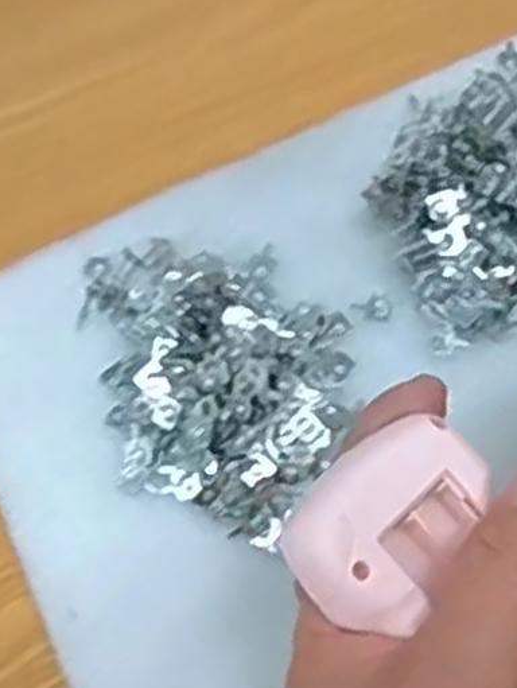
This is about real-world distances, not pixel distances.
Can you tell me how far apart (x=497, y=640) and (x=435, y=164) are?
19.2cm

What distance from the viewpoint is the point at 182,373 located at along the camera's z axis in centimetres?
34.4

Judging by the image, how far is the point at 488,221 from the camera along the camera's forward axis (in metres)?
0.345

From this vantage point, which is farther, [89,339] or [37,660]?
[89,339]

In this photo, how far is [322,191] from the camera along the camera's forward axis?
38.9 cm

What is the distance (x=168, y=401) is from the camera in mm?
345

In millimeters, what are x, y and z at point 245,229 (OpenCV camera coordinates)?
(-4, -42, 385)

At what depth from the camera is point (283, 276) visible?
1.219ft

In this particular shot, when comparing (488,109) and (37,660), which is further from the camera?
(488,109)

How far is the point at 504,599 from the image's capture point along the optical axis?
21.3cm

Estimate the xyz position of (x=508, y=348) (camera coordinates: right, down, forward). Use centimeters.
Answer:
(8.5, 0.1, 34.3)

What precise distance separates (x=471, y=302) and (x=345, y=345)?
0.046 m

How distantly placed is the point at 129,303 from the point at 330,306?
2.76 inches

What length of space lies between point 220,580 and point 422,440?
0.330 ft

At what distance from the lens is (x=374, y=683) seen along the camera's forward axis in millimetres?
216

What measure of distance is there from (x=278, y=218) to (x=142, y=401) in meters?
0.088

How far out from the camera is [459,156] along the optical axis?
1.168ft

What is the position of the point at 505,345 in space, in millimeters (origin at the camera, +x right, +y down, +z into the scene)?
(84, 1, 343)

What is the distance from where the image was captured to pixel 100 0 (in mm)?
469

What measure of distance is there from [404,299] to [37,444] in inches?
5.25
